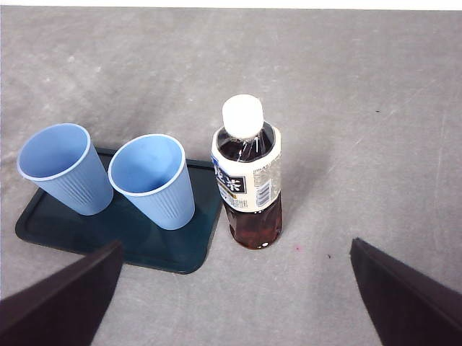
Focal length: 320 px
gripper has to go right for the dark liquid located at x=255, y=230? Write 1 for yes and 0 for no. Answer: 1
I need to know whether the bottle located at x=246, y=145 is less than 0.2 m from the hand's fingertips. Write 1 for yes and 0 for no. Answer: 1
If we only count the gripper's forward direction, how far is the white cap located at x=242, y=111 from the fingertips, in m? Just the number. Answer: 0.143
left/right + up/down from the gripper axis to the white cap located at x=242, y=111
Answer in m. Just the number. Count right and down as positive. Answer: 0.004, -0.026
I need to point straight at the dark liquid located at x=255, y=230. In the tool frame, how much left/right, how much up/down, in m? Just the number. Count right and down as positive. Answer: 0.020, 0.115
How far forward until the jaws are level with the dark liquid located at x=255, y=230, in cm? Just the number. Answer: 20.3
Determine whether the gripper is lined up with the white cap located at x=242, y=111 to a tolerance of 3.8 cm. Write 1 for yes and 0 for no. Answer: 1
